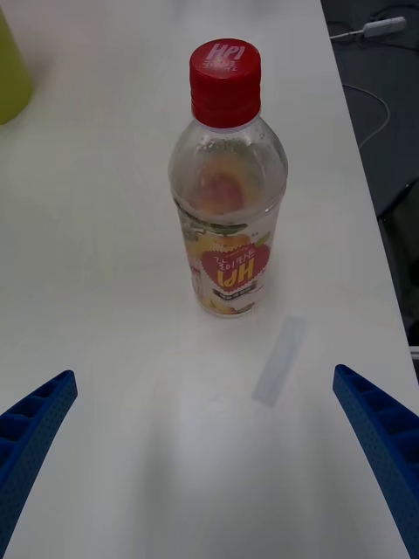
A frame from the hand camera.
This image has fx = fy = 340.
The z-distance from the camera to the surface at <14, 104> is 451 millimeters.
The camera's distance to the surface at <219, 452> comes out to 263 millimeters.
Out of the surface at <210, 336> and the surface at <111, 116>, the one further from the camera is the surface at <111, 116>.
The Euclidean distance from the surface at <102, 56> to the surface at <219, 452> measures 555 millimeters.
The camera is separated from the surface at <378, 118> by 1581 millimeters.
distance from the surface at <136, 279> to the surface at <14, 104> is roughly 321 millimeters
The surface at <102, 56> lies at roughly 509 millimeters from the camera.
